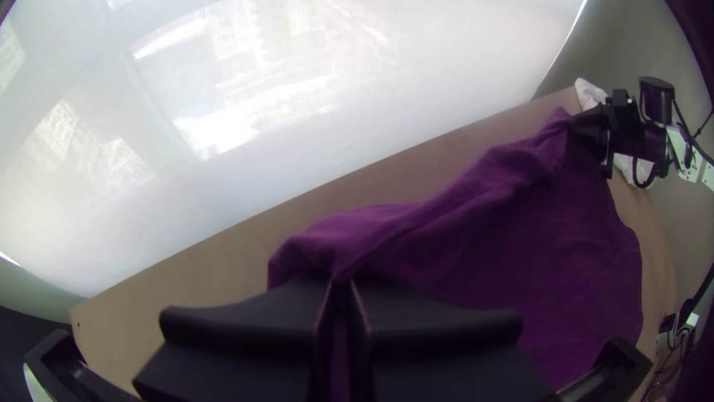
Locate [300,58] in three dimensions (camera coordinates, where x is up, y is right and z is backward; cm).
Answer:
(24.4, -6.4, -37.1)

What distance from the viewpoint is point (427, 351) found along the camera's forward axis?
0.04 m

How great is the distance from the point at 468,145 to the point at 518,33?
0.57 meters

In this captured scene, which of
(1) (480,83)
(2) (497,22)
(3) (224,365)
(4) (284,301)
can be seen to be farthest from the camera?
(1) (480,83)

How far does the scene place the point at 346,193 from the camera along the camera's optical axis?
0.26 m

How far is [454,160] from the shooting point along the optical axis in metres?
0.28

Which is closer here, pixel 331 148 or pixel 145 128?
pixel 145 128

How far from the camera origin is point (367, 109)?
55.0 centimetres

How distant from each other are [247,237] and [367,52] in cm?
39.0

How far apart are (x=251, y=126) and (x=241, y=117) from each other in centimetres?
3.3

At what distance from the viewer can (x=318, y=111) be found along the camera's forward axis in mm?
494

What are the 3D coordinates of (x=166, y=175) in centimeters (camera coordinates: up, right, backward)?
(6.0, -33.8, -41.8)

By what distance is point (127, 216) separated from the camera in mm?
424

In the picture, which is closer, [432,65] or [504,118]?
[504,118]

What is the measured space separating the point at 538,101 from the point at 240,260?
552mm

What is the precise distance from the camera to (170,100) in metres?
0.31

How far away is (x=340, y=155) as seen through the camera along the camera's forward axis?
646 millimetres

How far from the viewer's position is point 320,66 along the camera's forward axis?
40.5cm

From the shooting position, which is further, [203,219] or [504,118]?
[203,219]

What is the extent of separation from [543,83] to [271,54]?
1.12 metres

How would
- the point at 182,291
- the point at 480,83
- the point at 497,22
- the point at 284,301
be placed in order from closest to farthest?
the point at 284,301 → the point at 182,291 → the point at 497,22 → the point at 480,83

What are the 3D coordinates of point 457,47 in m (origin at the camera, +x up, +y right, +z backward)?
(0.377, 0.282, -0.478)

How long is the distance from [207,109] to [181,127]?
55mm
